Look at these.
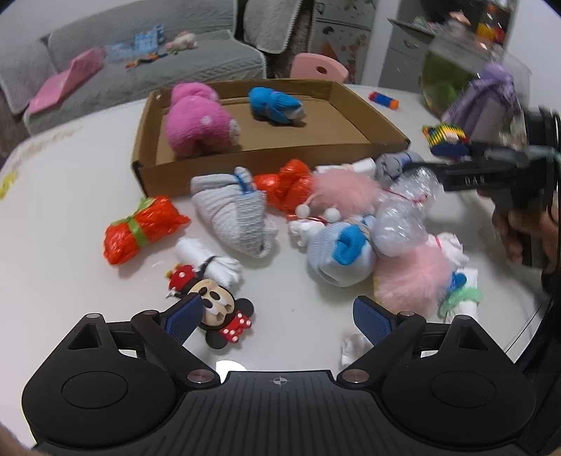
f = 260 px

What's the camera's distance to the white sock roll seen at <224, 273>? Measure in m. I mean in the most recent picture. 0.184
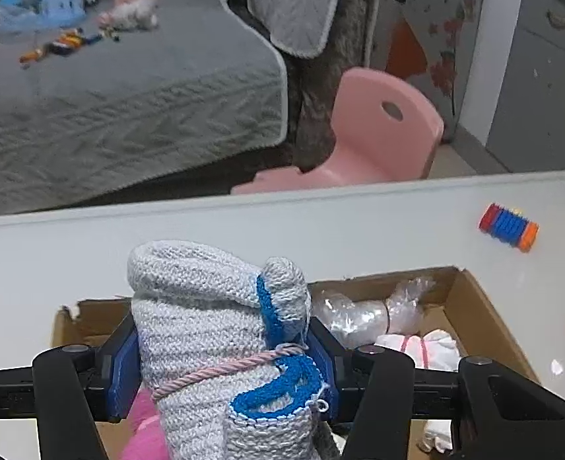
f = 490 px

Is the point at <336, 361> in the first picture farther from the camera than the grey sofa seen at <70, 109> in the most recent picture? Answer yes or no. No.
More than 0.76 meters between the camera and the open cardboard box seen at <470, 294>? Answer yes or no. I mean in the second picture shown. No.
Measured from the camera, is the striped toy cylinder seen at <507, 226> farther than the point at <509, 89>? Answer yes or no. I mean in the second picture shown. No.
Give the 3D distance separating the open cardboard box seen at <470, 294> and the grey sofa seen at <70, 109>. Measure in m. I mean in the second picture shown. 0.918
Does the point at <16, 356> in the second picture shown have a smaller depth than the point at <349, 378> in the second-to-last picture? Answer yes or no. No.
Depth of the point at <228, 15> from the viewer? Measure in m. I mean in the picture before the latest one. 1.093
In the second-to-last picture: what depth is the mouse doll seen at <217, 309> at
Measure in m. 0.161
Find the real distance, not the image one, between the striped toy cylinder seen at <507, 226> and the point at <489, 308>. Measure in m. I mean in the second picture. 0.191
